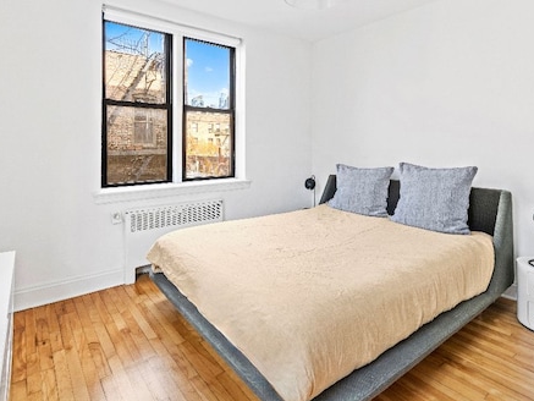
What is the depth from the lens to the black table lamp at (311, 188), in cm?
387.7
